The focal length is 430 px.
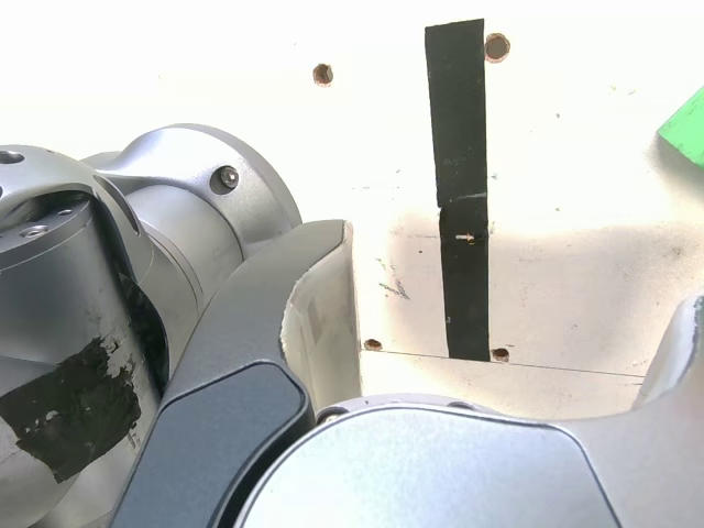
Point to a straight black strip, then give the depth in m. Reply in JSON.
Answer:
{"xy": [462, 165], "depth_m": 0.167}

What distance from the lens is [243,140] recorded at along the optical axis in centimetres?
19.1

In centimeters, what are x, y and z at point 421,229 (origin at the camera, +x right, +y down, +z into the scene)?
(3.2, -1.5, 18.6)

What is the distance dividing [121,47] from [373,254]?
0.473 ft

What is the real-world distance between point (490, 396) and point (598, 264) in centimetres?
9.0

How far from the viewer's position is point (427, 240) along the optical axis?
0.188 m

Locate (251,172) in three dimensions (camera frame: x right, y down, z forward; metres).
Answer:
(-0.042, -0.040, 0.186)

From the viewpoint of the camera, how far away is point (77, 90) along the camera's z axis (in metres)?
0.205

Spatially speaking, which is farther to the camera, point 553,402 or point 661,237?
point 553,402

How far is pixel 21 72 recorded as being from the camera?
0.687 ft

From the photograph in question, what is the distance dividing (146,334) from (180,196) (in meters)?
0.063

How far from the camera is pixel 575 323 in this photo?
0.610 ft

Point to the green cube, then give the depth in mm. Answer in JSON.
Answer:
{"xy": [686, 127], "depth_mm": 133}

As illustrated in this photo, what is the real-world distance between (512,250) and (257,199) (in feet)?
0.363

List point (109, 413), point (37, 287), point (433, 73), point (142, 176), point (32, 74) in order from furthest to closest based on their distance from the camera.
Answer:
point (32, 74)
point (142, 176)
point (433, 73)
point (109, 413)
point (37, 287)

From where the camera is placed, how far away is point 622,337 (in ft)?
0.598

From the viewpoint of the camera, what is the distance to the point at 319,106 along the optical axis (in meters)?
0.173

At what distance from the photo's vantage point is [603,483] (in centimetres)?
5.0

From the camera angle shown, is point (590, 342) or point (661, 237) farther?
point (590, 342)
